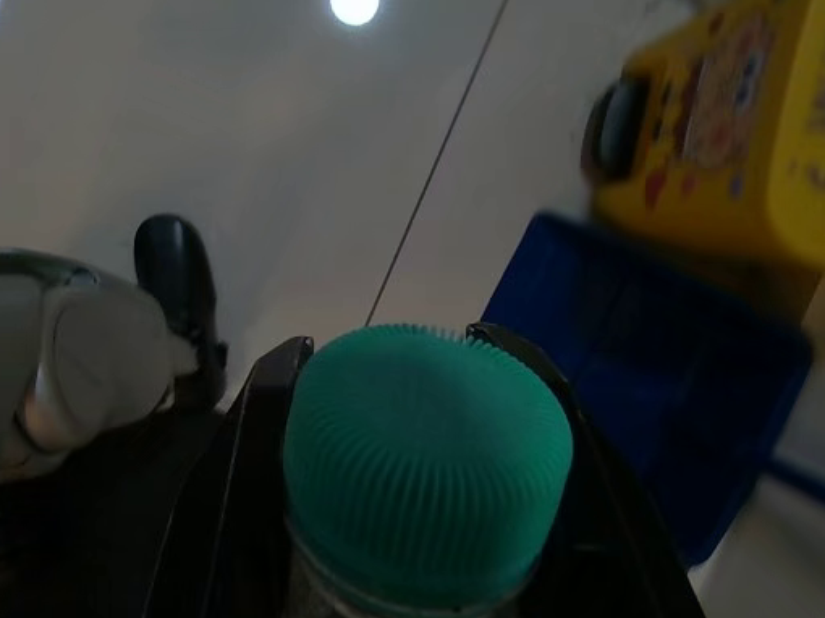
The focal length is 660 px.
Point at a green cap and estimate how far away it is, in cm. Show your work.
Position in the image: (427, 457)
Opposite edges: (283, 479), (566, 481)
Size in pixels = √((566 - 283)² + (481 - 479)²) = 283 px
Physical size ≈ 2.8 cm
Depth = focal length · physical size / size in pixels = 660 · 2.8 / 283 = 6.5 cm
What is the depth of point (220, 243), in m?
0.649
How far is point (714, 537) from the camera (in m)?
0.607
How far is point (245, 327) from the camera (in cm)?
65.4
